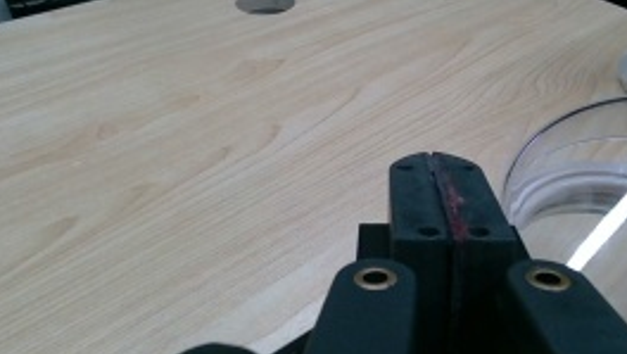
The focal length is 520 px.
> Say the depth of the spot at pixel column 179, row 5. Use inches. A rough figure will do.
17
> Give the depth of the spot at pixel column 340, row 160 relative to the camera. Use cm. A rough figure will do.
29
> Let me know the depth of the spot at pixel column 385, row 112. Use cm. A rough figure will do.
32
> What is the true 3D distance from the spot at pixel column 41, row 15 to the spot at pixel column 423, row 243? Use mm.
437
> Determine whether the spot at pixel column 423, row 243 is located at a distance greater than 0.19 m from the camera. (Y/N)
N.
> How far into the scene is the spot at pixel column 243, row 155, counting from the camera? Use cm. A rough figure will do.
30
